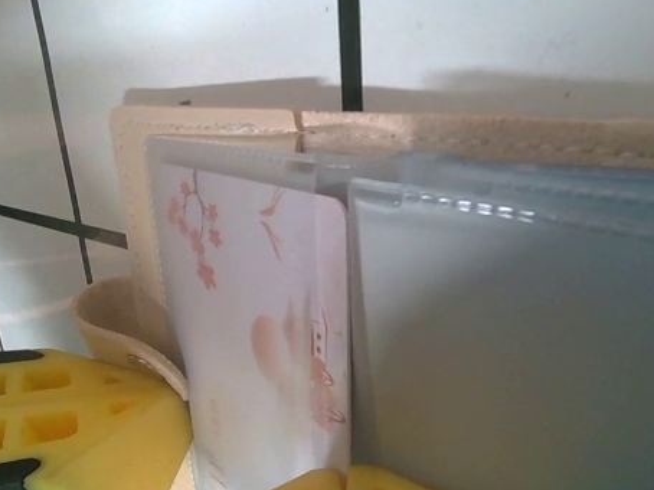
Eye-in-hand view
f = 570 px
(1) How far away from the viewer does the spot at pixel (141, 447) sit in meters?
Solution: 0.117 m.
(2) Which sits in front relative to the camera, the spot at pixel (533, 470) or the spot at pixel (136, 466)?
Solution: The spot at pixel (533, 470).
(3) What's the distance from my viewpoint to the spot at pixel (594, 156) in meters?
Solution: 0.063 m.
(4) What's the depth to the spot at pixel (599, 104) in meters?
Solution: 0.062 m.
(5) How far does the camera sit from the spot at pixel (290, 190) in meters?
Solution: 0.085 m.
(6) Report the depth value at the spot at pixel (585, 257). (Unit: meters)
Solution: 0.060 m.
